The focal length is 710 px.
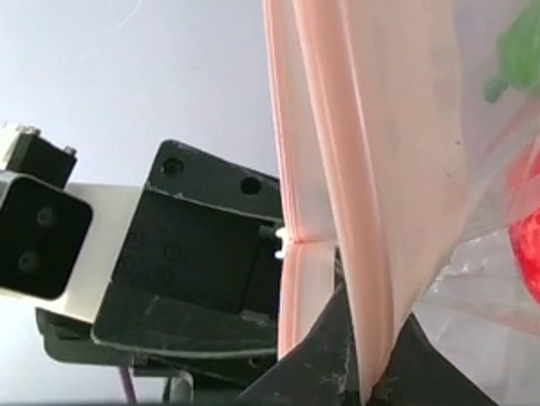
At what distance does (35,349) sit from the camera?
0.811 meters

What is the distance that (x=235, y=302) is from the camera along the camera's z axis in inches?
10.94

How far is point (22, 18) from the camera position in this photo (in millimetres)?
616

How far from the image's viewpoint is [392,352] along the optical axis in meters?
0.099

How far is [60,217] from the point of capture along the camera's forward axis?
0.954ft

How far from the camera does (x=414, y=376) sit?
3.55 inches

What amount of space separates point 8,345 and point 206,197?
602mm

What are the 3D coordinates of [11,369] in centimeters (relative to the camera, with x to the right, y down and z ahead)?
(-27.8, 18.2, 82.3)

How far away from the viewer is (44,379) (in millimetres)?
834

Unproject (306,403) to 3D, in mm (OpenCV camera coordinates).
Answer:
(4, 23, 83)

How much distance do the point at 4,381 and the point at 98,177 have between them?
0.956 feet

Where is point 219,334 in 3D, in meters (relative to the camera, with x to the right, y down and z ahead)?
(-0.018, 0.048, 0.264)

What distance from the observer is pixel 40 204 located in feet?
0.934

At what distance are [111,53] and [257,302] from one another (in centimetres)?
41.1

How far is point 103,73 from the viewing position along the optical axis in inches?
25.26

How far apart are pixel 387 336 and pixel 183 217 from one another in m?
0.189
